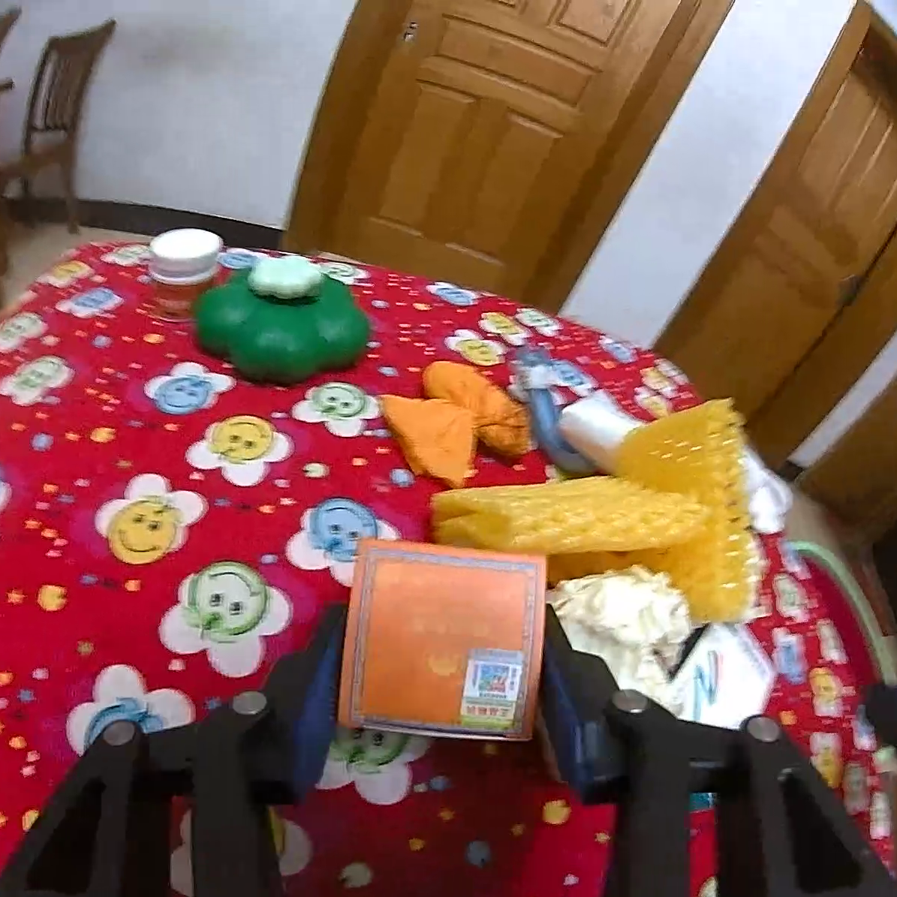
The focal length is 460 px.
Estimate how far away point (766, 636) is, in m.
0.21
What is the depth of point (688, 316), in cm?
137.4
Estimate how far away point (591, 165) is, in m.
1.20
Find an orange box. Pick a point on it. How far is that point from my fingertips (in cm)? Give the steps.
Where the fingertips would meet: at (443, 616), depth ≈ 13.1 cm
Orange box: at (443, 631), depth ≈ 10.1 cm
Forward = object depth − fingertip depth = 10.1 − 13.1 = -3.0 cm
Right of the fingertips ≈ 0.0 cm
Down from the fingertips ≈ -0.4 cm
Distance = √(forward² + right² + down²) = √((-3.0)² + 0.0² + (-0.4)²) = 3.0 cm
